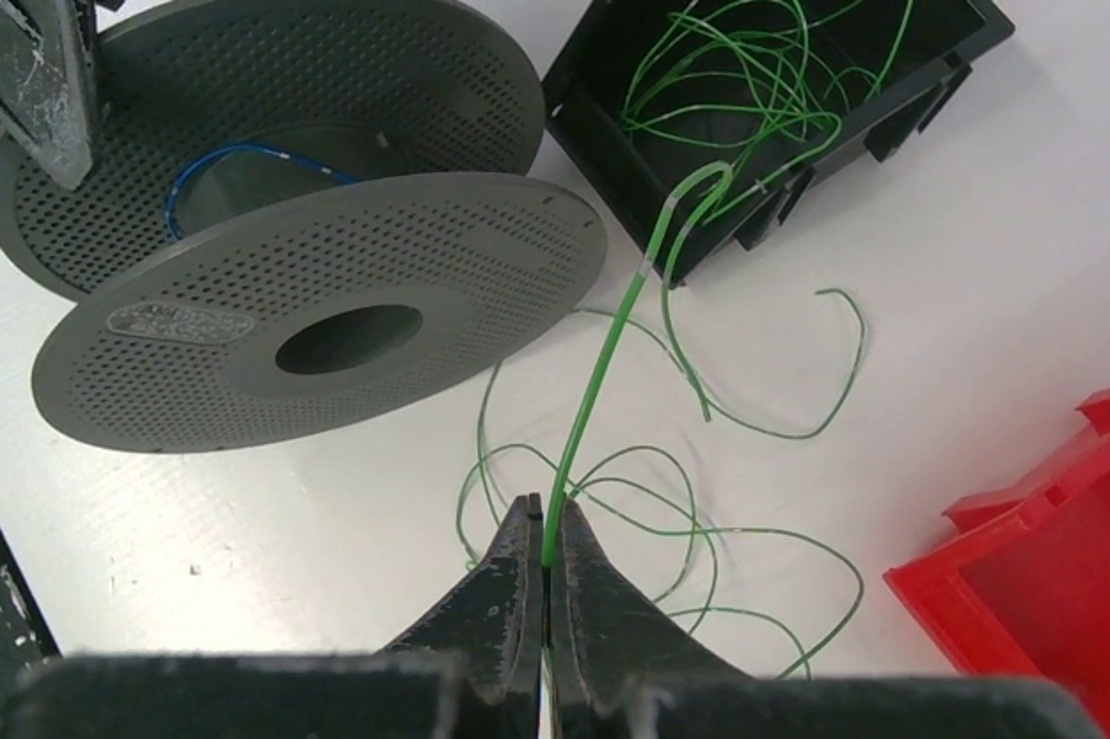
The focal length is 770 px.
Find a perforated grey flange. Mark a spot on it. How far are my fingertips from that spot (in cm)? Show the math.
Where the fingertips would meet: pixel (546, 513), depth: about 14.9 cm
Perforated grey flange: pixel (446, 262), depth: about 23.0 cm
Forward = object depth - fingertip depth = 23.0 - 14.9 = 8.1 cm
Right of the fingertips: about -3.1 cm
Down from the fingertips: about -6.6 cm
Straight-line distance = sqrt(forward^2 + right^2 + down^2) = sqrt(8.1^2 + (-3.1)^2 + (-6.6)^2) = 10.9 cm
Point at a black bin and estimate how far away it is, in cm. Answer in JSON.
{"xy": [634, 164], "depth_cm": 35.2}
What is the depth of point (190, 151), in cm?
22.2
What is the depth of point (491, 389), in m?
0.376
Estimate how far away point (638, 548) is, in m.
0.361
